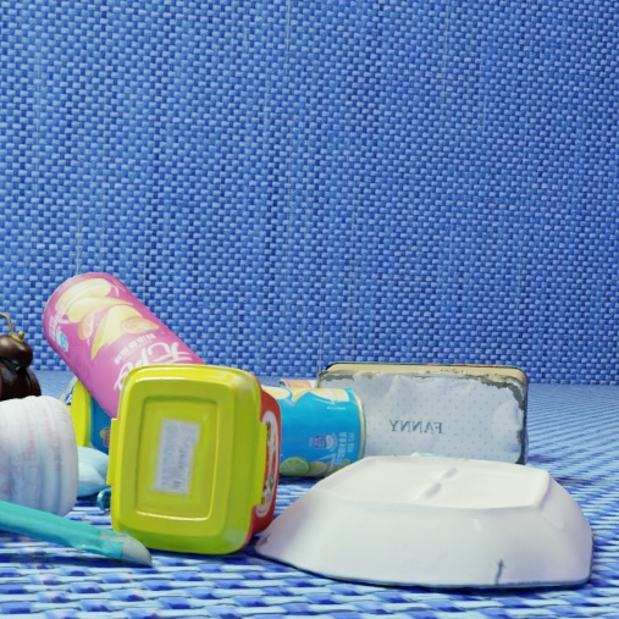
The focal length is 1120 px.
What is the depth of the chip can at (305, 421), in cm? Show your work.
Edge pixels: (72, 423), (364, 430)
Real span parallel to the image plane: about 21.5 cm
Apparent span = sqrt((364 - 72)^2 + (430 - 423)^2) = 292 px
Depth = focal length * real span / apparent span = 1120 * 21.5 / 292 = 82.5 cm
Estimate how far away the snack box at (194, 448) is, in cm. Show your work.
Edge pixels: (194, 364), (194, 554)
Real span parallel to the image plane: about 9.7 cm
Apparent span = 554 - 364 = 190 px
Depth = focal length * real span / apparent span = 1120 * 9.7 / 190 = 57.2 cm
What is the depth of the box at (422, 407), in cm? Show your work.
Edge pixels: (317, 384), (528, 389)
Real span parallel to the image plane: about 17.0 cm
Apparent span = sqrt((528 - 317)^2 + (389 - 384)^2) = 211 px
Depth = focal length * real span / apparent span = 1120 * 17.0 / 211 = 90.2 cm
